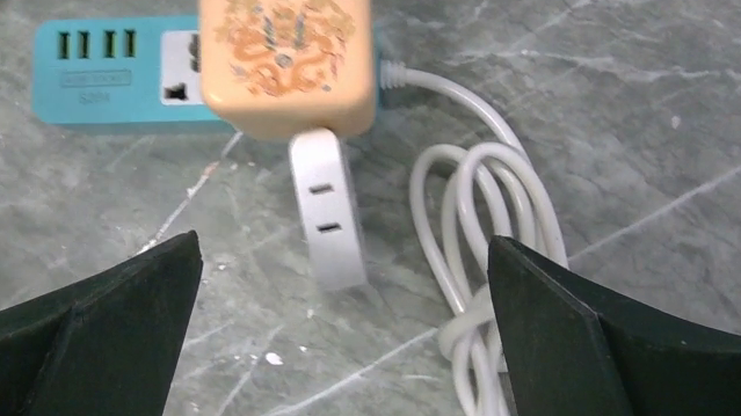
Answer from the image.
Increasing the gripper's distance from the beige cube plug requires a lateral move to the right.
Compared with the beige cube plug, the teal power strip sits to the left in the photo.
